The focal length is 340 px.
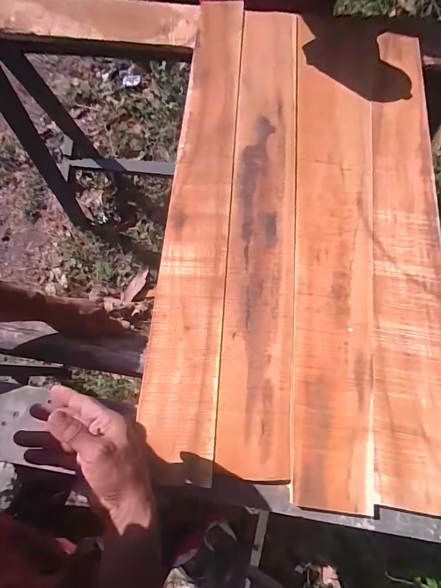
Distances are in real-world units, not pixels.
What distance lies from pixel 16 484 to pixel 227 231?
21.32 inches

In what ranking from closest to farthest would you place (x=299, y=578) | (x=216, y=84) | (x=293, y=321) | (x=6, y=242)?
(x=293, y=321), (x=216, y=84), (x=299, y=578), (x=6, y=242)

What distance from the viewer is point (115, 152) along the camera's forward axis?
5.760ft

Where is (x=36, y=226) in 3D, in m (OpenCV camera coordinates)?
(-0.860, -0.310, 1.649)

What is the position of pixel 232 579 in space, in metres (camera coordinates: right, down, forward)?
(0.038, 0.942, 1.046)

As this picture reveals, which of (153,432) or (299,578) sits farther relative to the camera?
(299,578)

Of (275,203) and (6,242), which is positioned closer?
(275,203)

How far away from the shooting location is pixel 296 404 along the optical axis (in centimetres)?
51.9

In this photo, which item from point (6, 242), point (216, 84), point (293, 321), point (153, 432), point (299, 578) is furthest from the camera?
point (6, 242)

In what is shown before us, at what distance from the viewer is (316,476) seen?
48.0cm

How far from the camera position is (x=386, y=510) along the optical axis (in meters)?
0.49

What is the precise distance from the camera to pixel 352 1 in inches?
76.95

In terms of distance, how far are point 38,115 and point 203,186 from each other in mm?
1714

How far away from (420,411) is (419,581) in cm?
73.1

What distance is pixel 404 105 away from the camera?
73.2 cm

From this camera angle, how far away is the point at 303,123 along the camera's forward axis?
28.16 inches

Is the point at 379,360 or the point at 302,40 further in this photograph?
the point at 302,40

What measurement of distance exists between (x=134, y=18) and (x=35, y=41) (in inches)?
9.75

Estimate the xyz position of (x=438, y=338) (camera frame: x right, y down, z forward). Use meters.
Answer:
(0.360, 0.074, 0.549)

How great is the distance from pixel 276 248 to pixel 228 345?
196mm

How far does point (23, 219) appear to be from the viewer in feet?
5.46

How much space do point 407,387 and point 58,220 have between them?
161.3 cm

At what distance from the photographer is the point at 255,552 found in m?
1.06
